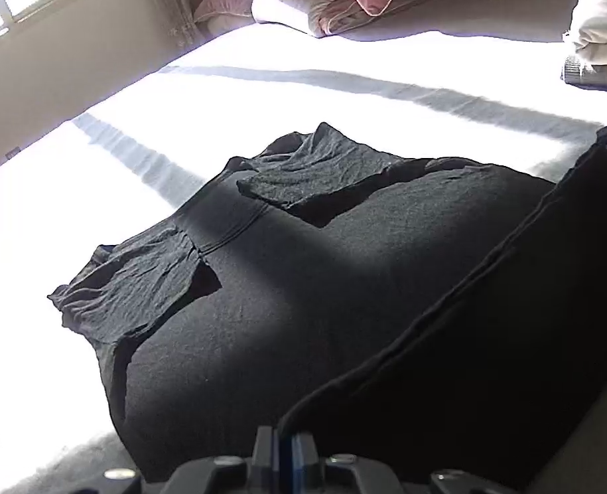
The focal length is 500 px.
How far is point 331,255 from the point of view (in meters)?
0.379

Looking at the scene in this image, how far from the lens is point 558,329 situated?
0.653 ft

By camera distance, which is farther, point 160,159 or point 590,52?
point 160,159

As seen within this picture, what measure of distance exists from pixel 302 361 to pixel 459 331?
0.142 m

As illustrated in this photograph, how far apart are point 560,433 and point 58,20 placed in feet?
8.761

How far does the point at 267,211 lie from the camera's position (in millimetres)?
472

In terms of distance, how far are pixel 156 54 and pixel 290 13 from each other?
5.000 ft

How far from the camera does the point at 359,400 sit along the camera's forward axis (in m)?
0.161

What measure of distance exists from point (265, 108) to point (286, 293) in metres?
0.459

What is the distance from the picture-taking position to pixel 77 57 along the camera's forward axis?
2.231 meters

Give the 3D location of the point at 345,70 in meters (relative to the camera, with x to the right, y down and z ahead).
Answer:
(0.069, -0.288, 0.773)

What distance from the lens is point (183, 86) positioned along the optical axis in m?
1.114

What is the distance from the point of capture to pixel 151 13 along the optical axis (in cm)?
230.5

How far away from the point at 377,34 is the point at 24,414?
862mm

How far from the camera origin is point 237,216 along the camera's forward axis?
0.478 meters

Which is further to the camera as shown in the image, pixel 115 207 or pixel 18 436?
pixel 115 207

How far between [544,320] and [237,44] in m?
1.299

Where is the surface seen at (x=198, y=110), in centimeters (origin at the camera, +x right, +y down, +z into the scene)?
(-18.9, -25.3, 87.4)

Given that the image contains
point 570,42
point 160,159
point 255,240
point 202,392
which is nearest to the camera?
point 202,392

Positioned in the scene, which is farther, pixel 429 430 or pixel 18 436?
pixel 18 436

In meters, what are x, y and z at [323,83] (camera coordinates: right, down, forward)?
(0.032, -0.257, 0.751)

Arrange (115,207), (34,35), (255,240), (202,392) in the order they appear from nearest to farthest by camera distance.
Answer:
(202,392) < (255,240) < (115,207) < (34,35)

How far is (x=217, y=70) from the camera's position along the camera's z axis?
1130 millimetres
